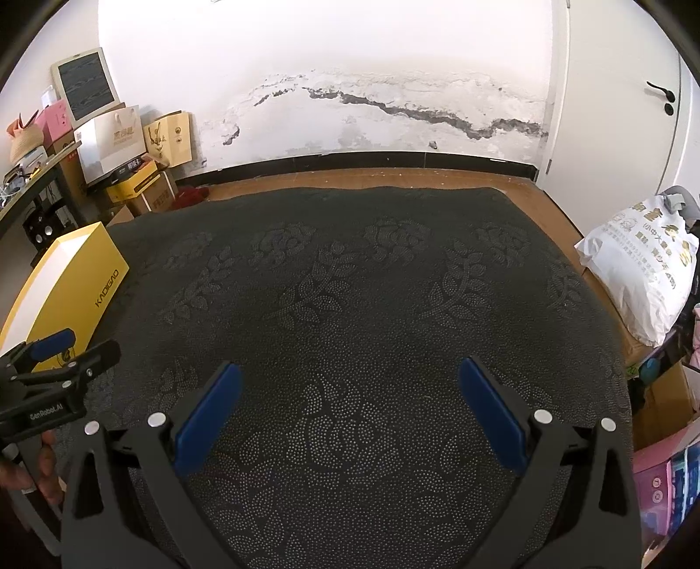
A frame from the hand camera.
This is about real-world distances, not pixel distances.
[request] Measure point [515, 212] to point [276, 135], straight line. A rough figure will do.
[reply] 141 centimetres.
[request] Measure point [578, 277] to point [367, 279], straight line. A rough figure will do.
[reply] 30 centimetres.
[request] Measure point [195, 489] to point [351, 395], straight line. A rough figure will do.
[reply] 17 centimetres.
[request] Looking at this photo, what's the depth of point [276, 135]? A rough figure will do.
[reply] 134 centimetres.
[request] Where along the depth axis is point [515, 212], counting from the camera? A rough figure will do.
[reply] 38 centimetres.
